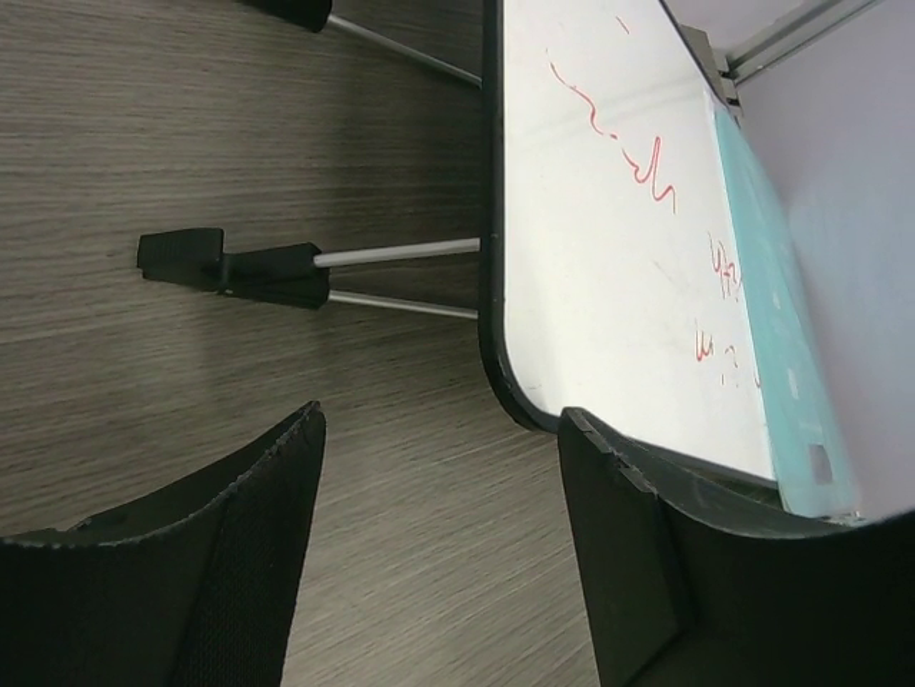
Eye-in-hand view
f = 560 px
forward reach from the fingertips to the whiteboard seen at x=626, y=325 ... 61mm
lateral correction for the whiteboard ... 68mm right
